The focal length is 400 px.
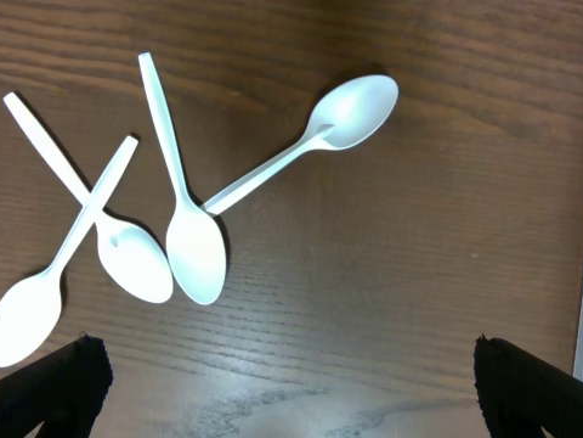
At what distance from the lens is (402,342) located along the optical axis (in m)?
0.268

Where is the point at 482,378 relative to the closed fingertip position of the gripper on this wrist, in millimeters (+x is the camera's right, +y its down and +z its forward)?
(47, 4, -3)

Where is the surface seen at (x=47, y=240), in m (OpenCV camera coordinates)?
(-0.162, 0.014, 0.260)

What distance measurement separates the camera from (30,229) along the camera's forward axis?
0.259 m

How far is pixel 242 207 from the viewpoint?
0.262 meters

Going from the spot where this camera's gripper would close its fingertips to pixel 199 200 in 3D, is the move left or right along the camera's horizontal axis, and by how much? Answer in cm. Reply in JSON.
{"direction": "left", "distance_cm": 5.9}

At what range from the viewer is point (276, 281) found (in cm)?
26.4

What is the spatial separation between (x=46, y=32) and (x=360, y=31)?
20.7cm

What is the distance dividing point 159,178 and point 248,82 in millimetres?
86

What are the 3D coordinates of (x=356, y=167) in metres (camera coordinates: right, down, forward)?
(0.043, -0.034, 0.264)

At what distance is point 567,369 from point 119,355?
1.007 feet

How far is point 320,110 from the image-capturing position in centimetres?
25.5

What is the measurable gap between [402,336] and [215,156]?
0.174 m

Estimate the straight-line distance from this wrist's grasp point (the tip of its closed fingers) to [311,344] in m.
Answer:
0.179

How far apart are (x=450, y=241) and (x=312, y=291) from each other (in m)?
0.098

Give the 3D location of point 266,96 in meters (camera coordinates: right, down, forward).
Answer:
(-0.016, -0.081, 0.261)

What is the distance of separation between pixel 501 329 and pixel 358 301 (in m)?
0.100

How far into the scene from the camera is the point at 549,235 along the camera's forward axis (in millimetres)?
268

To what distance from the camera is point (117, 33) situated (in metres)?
0.257

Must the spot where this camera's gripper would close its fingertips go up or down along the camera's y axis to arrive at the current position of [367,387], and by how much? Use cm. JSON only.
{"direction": "down", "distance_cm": 8.1}

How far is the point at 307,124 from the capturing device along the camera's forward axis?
0.261 meters

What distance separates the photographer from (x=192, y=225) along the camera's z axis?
256 mm
